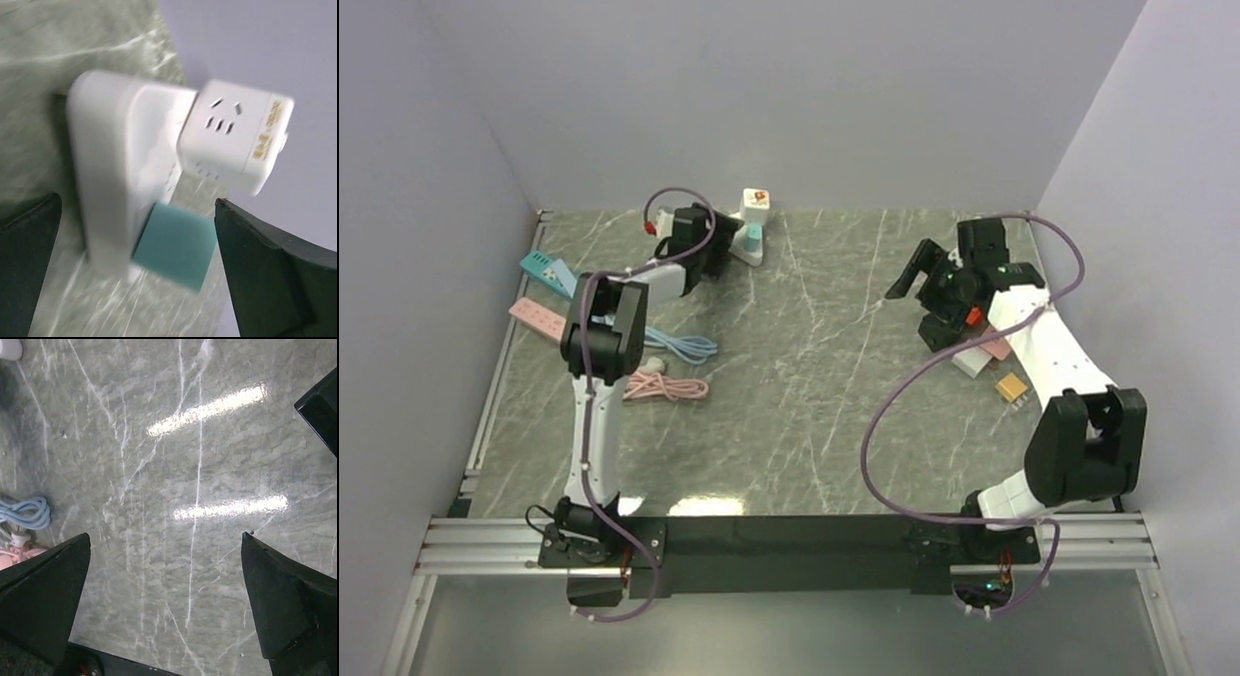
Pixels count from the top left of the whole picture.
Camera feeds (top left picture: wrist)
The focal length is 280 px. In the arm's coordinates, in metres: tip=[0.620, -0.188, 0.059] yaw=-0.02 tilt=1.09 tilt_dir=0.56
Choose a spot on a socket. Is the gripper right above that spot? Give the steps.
Socket: pixel (109, 168)
Going straight down, the gripper lands at: (136, 203)
Gap right in the image ≈ -0.013 m
Gap up in the image ≈ 0.024 m
Image right, in the arm's axes = (cos(yaw), sin(yaw)) = (cos(-0.02), sin(-0.02)) = (1.000, -0.020)
Image up, in the arm's axes = (-sin(yaw), cos(yaw)) = (0.020, 1.000)
Move = gap right * image right + gap up * image up = -0.013 * (1.000, -0.020) + 0.024 * (0.020, 1.000) = (-0.013, 0.024) m
Goal = tip + move = (0.620, -0.188) + (-0.013, 0.024) = (0.607, -0.164) m
Distance to move = sqrt((-0.013)^2 + 0.024^2) = 0.027 m
Lined up (within 0.02 m)? 0.027 >= 0.02, so no
